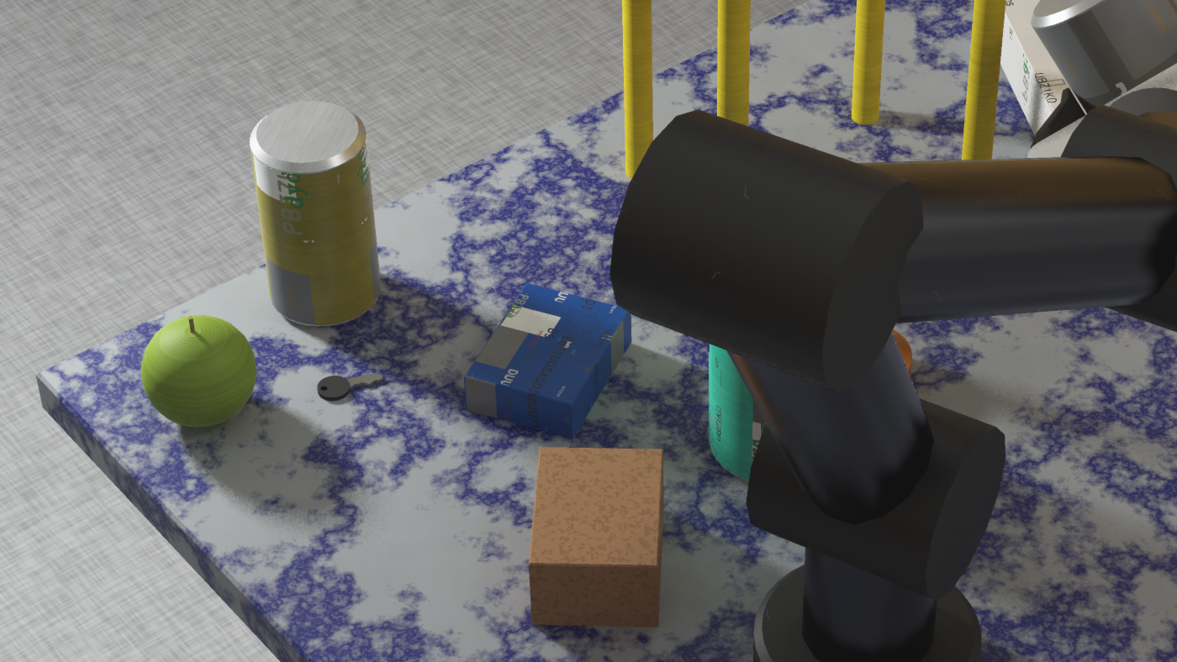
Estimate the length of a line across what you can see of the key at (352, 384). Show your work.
Physical span ≈ 3.5 cm
Edge pixels: (318, 390), (379, 381)
Span in the image = √((379 - 318)² + (390 - 381)²) = 62 px
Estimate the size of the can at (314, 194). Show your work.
Physical span ≈ 13.3 cm
Edge pixels: (303, 102), (332, 325)
Span in the image = √((332 - 303)² + (325 - 102)²) = 225 px
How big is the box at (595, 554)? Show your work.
Physical span ≈ 9.7 cm
Edge pixels: (594, 625), (597, 448)
Span in the image = √((597 - 594)² + (625 - 448)²) = 177 px
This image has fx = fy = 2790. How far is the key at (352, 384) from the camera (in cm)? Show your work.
Distance from the camera = focal length × physical span / span in the image = 2790 × 3.5 / 62 = 157.5 cm
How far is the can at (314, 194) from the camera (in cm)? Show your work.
Distance from the camera = focal length × physical span / span in the image = 2790 × 13.3 / 225 = 164.9 cm
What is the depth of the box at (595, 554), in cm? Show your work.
Distance from the camera = focal length × physical span / span in the image = 2790 × 9.7 / 177 = 152.9 cm
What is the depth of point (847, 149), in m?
1.754
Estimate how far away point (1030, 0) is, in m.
1.802
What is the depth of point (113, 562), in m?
2.497
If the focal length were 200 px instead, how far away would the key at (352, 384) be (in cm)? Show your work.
Distance from the camera = focal length × physical span / span in the image = 200 × 3.5 / 62 = 11.3 cm
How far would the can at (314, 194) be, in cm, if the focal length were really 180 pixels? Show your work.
Distance from the camera = focal length × physical span / span in the image = 180 × 13.3 / 225 = 10.6 cm
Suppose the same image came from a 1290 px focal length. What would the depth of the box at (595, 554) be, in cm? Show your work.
Distance from the camera = focal length × physical span / span in the image = 1290 × 9.7 / 177 = 70.7 cm
